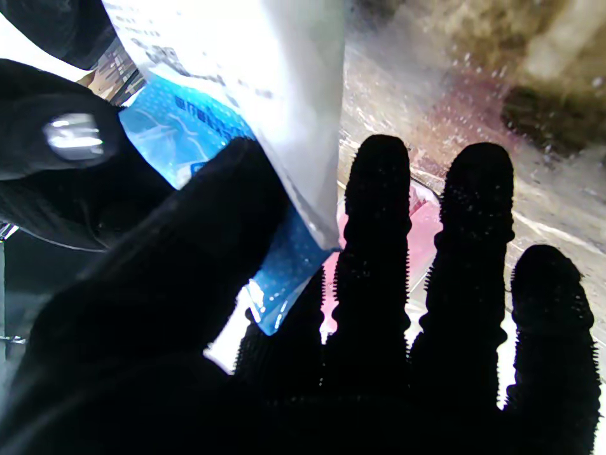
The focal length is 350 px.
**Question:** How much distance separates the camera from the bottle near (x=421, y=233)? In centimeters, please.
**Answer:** 20.4 cm.

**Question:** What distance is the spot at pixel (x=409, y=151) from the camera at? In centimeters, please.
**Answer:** 15.0 cm.

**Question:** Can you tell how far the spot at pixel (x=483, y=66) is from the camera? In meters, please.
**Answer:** 0.067 m.

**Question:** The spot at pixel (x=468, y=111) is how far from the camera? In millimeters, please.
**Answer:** 85 mm.

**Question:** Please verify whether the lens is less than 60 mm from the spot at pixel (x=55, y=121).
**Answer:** No.

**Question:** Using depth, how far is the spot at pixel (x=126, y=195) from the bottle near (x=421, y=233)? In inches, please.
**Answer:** 6.2 in.

